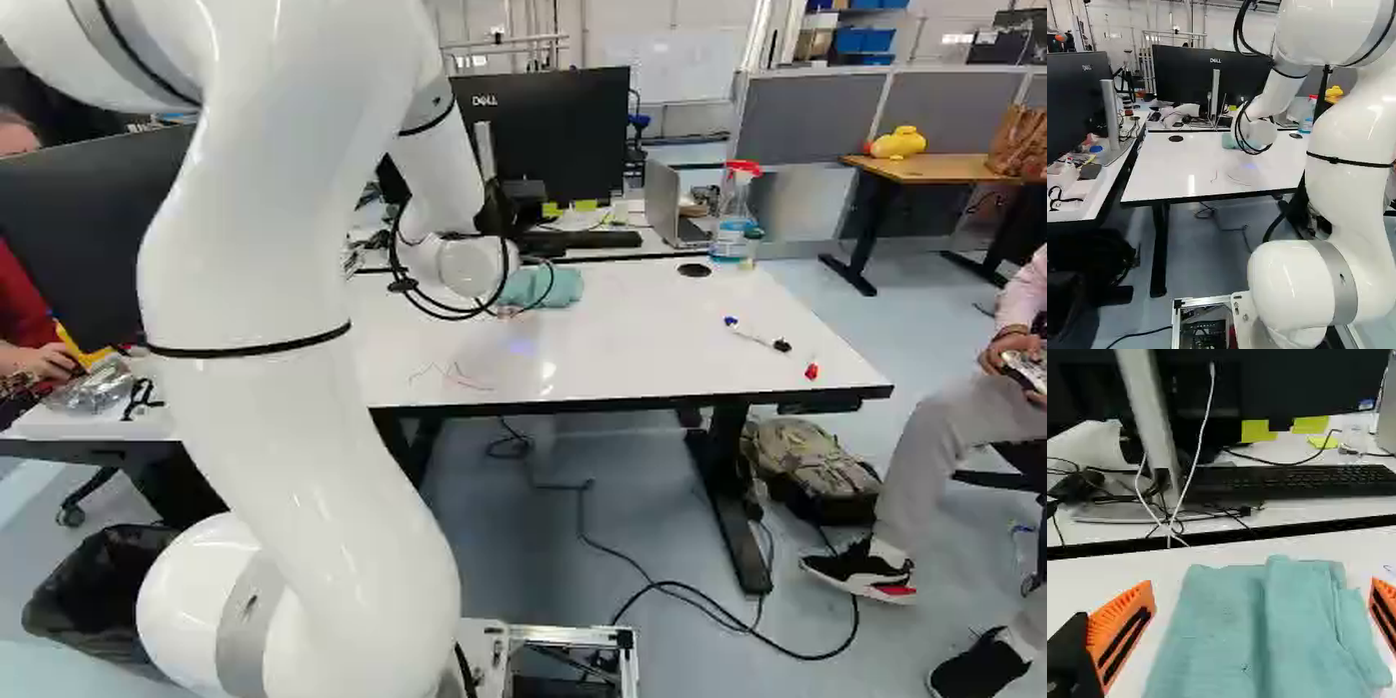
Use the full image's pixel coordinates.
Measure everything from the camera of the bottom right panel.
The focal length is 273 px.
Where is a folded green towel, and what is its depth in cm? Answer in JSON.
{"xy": [1262, 653], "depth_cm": 27.3}
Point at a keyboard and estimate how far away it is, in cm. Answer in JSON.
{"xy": [1298, 482], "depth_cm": 52.6}
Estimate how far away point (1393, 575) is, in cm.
38.6
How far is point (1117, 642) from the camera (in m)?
0.138
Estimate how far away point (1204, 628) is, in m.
0.293
